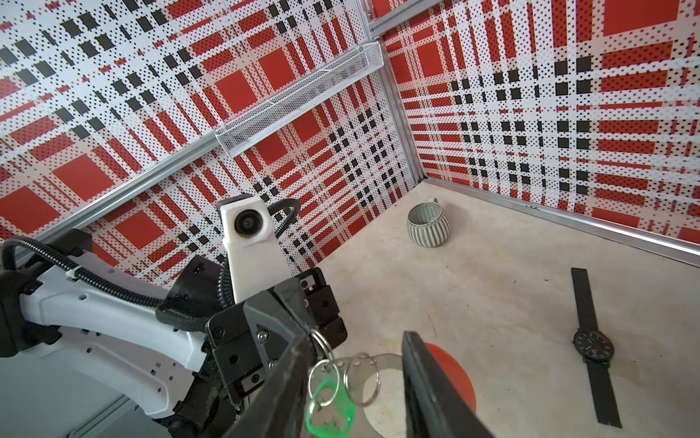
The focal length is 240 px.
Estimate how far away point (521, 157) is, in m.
0.57
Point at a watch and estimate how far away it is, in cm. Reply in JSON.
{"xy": [591, 342], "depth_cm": 34.0}
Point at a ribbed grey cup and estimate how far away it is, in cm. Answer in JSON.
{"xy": [431, 236], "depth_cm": 57.9}
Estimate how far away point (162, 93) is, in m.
0.54
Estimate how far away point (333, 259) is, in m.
0.75
